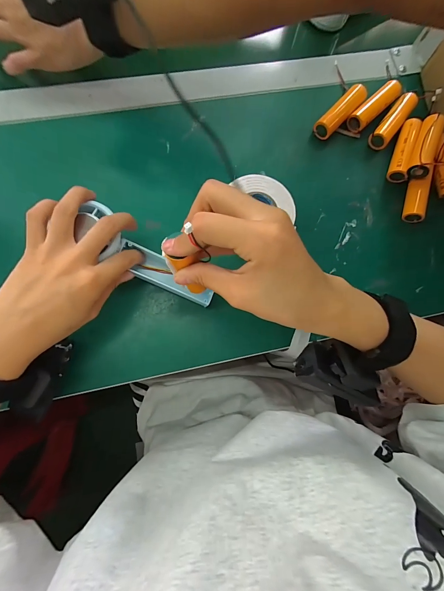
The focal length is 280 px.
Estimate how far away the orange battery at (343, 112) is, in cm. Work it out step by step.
Edges: (365, 87), (315, 136)
Actual span ≈ 8.3 cm
Span in the image = √((365 - 315)² + (136 - 87)²) = 70 px
Distance from the camera = focal length × actual span / span in the image = 280 × 8.3 / 70 = 33.2 cm
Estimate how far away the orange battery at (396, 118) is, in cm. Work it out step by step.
Edges: (414, 93), (371, 149)
Actual span ≈ 8.5 cm
Span in the image = √((414 - 371)² + (149 - 93)²) = 71 px
Distance from the camera = focal length × actual span / span in the image = 280 × 8.5 / 71 = 33.5 cm
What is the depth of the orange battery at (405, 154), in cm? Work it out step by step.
Edges: (412, 118), (395, 183)
Actual span ≈ 7.9 cm
Span in the image = √((412 - 395)² + (183 - 118)²) = 67 px
Distance from the camera = focal length × actual span / span in the image = 280 × 7.9 / 67 = 33.0 cm
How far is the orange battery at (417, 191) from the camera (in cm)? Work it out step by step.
Edges: (430, 166), (420, 222)
Actual span ≈ 6.5 cm
Span in the image = √((430 - 420)² + (222 - 166)²) = 57 px
Distance from the camera = focal length × actual span / span in the image = 280 × 6.5 / 57 = 31.9 cm
